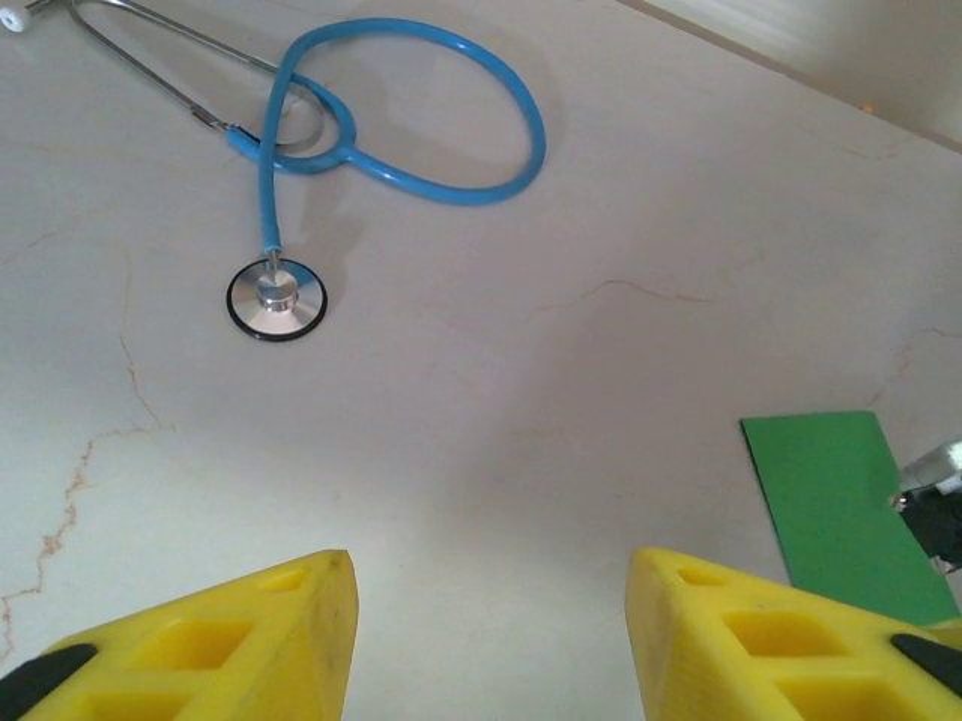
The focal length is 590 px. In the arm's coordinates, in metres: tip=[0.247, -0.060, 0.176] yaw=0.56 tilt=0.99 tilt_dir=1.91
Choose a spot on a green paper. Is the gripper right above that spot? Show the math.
Green paper: pixel (827, 469)
Spot straight below the gripper: (362, 641)
Error right in the picture ≈ 0.254 m
Error up in the picture ≈ 0.090 m
Picture right, in the arm's axes = (cos(yaw), sin(yaw)) = (cos(0.56), sin(0.56)) = (0.847, 0.531)
Picture up, in the arm's axes = (-sin(yaw), cos(yaw)) = (-0.531, 0.847)
Move = error right × picture right + error up × picture up = 0.254 × (0.847, 0.531) + 0.090 × (-0.531, 0.847) = (0.167, 0.211) m
Goal = tip + move = (0.247, -0.060) + (0.167, 0.211) = (0.414, 0.151) m
Distance to move = √(0.167² + 0.211²) = 0.269 m
Lined up (within 0.02 m)? 0.269 ≥ 0.02, so no
